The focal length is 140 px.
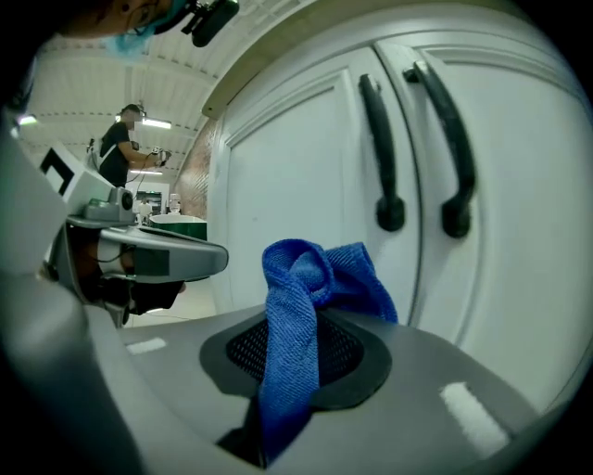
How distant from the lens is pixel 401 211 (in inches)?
2.85

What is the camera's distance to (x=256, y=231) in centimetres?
16.8

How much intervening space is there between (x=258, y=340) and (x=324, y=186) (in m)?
0.12

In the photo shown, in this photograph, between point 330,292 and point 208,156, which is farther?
point 208,156

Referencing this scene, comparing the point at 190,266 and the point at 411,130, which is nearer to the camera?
the point at 411,130

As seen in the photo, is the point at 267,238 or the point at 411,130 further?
the point at 267,238

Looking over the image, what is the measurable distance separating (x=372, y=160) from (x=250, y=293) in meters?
0.20

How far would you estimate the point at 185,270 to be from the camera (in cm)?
8.7

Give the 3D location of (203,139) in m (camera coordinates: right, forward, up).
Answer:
(-1.741, 1.958, 1.761)

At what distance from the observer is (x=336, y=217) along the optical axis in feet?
0.34

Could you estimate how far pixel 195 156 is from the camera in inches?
87.55

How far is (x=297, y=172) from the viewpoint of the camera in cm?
12.5

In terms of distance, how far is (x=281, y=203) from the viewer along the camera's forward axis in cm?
14.0

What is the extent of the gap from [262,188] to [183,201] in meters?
3.90

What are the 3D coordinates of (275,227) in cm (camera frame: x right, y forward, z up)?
(-2.5, 14.6, 0.9)

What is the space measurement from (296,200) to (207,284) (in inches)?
50.21

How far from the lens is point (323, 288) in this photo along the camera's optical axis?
3.52 inches

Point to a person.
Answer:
[121, 139]
